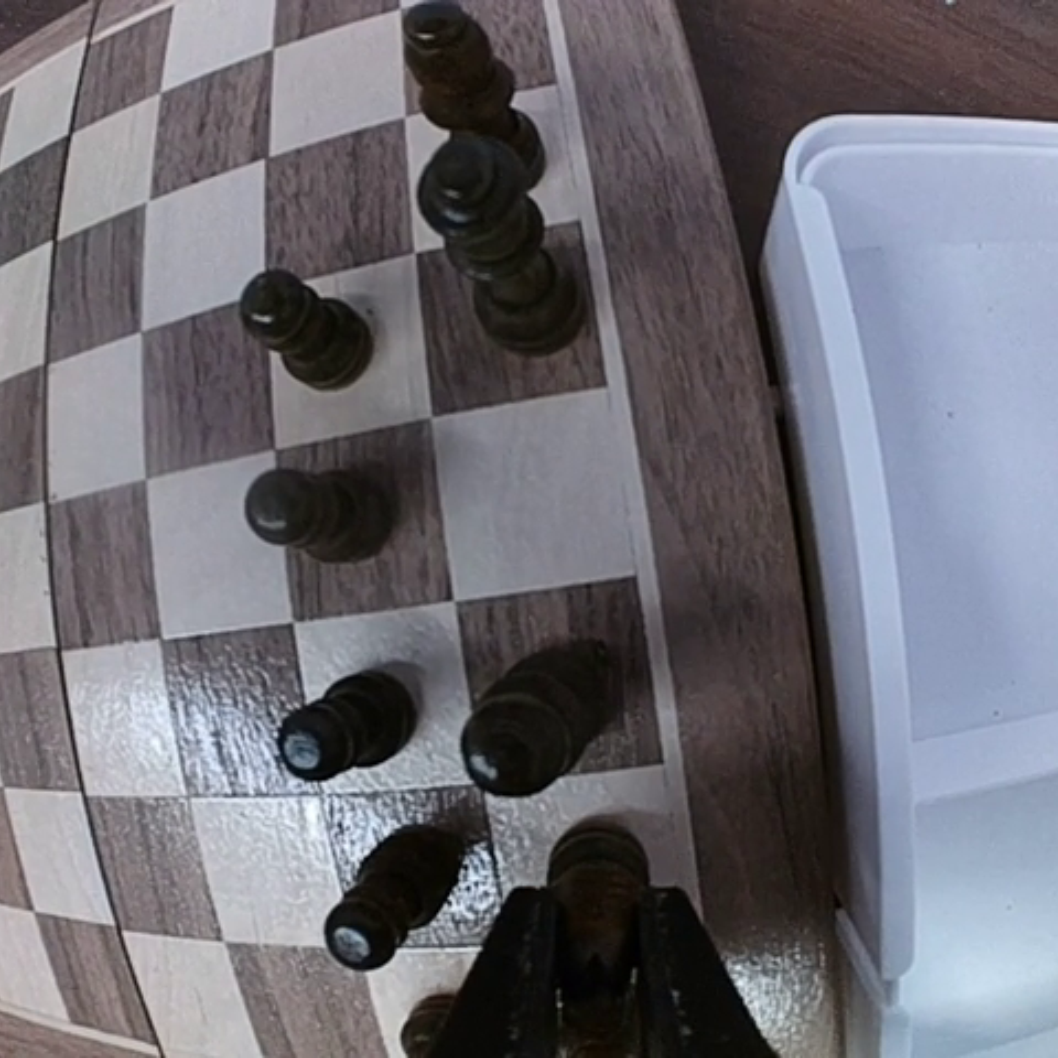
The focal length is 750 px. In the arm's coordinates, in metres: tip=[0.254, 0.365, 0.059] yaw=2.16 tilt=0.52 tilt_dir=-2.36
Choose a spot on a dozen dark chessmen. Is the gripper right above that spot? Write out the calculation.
Dozen dark chessmen: at (541, 715)
Spot straight below the gripper: (596, 923)
Error right in the image ≈ -0.004 m
Error up in the image ≈ 0.032 m
Image right, in the arm's axes = (cos(yaw), sin(yaw)) = (cos(2.16), sin(2.16)) = (-0.556, 0.831)
Image up, in the arm's axes = (-sin(yaw), cos(yaw)) = (-0.831, -0.556)
Move = error right * image right + error up * image up = -0.004 * (-0.556, 0.831) + 0.032 * (-0.831, -0.556) = (-0.024, -0.021) m
Goal = tip + move = (0.254, 0.365) + (-0.024, -0.021) = (0.230, 0.344) m
Length of the move = sqrt((-0.024)^2 + (-0.021)^2) = 0.032 m
Lined up (within 0.02 m)? 0.032 >= 0.02, so no
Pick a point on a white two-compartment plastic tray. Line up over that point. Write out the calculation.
White two-compartment plastic tray: at (1026, 314)
Spot straight below the gripper: (596, 923)
Error right in the image ≈ 0.088 m
Error up in the image ≈ 0.100 m
Image right, in the arm's axes = (cos(yaw), sin(yaw)) = (cos(2.16), sin(2.16)) = (-0.556, 0.831)
Image up, in the arm's axes = (-sin(yaw), cos(yaw)) = (-0.831, -0.556)
Move = error right * image right + error up * image up = 0.088 * (-0.556, 0.831) + 0.100 * (-0.831, -0.556) = (-0.132, 0.018) m
Goal = tip + move = (0.254, 0.365) + (-0.132, 0.018) = (0.122, 0.383) m
Length of the move = sqrt((-0.132)^2 + 0.018^2) = 0.133 m
Lined up before the move (within 0.02 m)? 0.133 >= 0.02, so no
